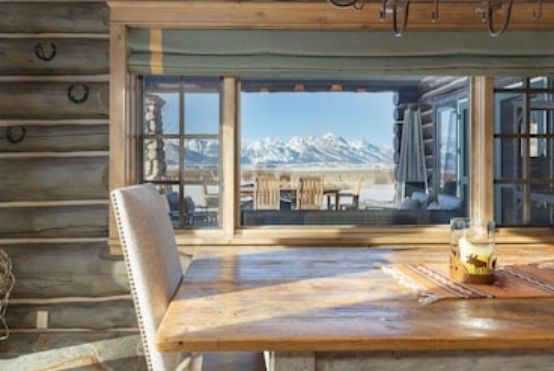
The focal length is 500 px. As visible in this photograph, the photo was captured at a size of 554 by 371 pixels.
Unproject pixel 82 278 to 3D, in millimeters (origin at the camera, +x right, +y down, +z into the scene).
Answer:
(-1299, 614, 3313)

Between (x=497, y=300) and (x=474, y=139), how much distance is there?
7.06 ft

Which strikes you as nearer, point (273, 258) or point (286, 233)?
point (273, 258)

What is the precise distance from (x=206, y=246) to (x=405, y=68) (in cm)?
173

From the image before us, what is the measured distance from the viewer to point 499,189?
3.61m

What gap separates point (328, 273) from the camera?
1.85 meters

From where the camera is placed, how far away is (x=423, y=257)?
215cm

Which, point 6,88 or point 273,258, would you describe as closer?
point 273,258

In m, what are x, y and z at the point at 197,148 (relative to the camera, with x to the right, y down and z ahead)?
(-0.55, -0.26, 3.48)

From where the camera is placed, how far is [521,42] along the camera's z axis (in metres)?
3.28

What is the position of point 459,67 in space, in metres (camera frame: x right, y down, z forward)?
(1.18, -0.76, 3.28)

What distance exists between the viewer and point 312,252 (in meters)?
2.25

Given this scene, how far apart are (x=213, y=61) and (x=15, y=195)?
1.57 metres

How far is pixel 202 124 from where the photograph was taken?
3.46m

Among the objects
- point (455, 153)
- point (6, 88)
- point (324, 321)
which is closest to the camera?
point (324, 321)

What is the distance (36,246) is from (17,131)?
768 mm

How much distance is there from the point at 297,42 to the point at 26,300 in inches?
96.3

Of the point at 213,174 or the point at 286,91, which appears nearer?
the point at 213,174

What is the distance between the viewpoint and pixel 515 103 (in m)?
3.79

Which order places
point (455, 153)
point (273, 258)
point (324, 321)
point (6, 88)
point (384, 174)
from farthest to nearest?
point (384, 174)
point (455, 153)
point (6, 88)
point (273, 258)
point (324, 321)

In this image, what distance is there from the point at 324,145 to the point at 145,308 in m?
9.18

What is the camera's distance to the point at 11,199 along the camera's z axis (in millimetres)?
3255

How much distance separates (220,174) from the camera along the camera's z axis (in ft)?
11.2
